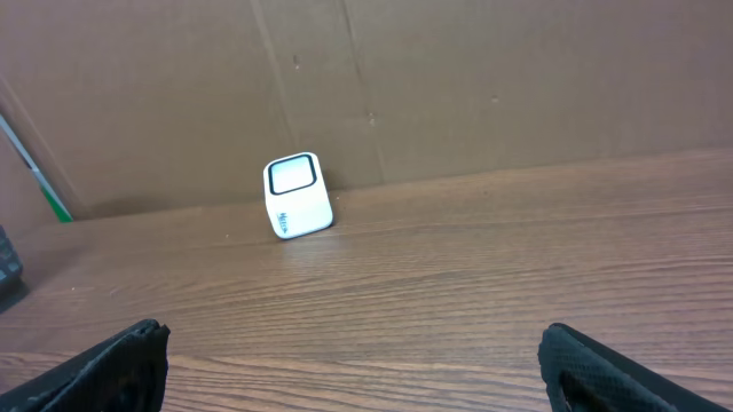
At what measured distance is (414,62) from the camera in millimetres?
555

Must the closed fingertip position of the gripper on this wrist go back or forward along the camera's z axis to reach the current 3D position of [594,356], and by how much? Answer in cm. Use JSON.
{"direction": "back", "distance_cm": 2.0}

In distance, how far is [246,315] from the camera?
41.6 cm

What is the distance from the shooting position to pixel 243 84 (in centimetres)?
63.9

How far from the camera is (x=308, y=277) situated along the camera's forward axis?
0.456 metres

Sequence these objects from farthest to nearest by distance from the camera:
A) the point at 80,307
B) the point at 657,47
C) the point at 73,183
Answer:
the point at 73,183
the point at 80,307
the point at 657,47

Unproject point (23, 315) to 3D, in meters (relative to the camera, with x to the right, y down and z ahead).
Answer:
(-0.488, 0.159, 0.529)

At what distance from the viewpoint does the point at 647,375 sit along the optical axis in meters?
0.067

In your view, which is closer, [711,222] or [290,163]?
[711,222]

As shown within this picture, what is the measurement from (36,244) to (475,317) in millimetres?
937

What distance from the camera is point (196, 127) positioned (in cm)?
70.5

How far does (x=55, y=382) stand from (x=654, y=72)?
2.117ft

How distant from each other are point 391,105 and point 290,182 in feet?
0.661

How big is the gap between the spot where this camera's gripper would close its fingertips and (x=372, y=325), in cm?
27.5

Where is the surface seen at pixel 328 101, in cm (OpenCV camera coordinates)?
(-5.8, -17.1, 61.6)

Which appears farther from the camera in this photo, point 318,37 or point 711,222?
point 318,37

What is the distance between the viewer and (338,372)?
1.042ft

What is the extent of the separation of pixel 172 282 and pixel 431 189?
1.341 ft

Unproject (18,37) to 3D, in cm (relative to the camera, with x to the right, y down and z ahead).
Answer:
(-66.0, -32.1, 70.8)

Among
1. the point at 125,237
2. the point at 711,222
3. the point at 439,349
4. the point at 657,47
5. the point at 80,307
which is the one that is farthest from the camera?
the point at 125,237

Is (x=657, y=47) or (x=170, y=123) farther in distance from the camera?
(x=170, y=123)

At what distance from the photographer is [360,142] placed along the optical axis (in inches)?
25.11

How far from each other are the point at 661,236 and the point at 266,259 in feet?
1.517

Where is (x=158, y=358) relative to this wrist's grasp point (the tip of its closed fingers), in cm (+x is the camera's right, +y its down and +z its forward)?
(-5.0, 0.3, -0.4)

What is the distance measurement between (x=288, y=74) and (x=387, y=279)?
0.387m

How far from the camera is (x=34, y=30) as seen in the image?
69.0 cm

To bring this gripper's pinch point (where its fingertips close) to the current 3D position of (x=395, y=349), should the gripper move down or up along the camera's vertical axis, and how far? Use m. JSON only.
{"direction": "down", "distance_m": 0.092}
